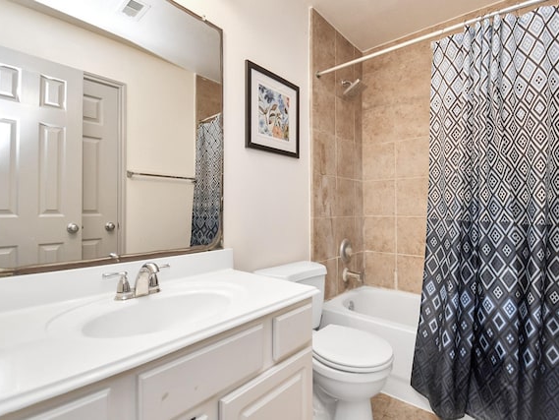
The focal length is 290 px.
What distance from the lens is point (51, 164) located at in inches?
35.2

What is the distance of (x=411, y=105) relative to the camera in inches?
84.9

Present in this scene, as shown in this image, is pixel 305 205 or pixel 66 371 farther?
pixel 305 205

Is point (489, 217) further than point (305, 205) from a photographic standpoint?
No

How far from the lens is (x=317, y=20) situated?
1930 millimetres

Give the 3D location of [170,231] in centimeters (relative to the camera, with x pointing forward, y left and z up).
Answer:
(118, 44, -9)

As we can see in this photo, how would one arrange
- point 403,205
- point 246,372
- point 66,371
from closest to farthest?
point 66,371 → point 246,372 → point 403,205

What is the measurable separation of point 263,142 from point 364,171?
1.16 metres

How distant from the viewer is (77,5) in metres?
0.96

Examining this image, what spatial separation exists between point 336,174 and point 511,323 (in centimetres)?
129

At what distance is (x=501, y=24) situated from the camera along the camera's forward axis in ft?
4.32

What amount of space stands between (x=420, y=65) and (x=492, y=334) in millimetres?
1857

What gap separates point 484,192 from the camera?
1.31m

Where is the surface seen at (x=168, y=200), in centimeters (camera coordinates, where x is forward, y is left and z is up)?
(118, 45, 4)

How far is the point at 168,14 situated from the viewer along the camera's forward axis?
119 cm

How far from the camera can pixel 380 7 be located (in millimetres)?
1874

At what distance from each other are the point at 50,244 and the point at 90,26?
0.73 metres

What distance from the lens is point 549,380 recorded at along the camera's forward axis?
1.13 meters

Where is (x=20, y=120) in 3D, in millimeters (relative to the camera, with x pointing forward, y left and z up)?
(842, 740, 256)

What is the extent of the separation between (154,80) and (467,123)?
1447 millimetres

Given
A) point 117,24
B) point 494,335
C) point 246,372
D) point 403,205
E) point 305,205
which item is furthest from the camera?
point 403,205

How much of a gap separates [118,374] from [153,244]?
625mm
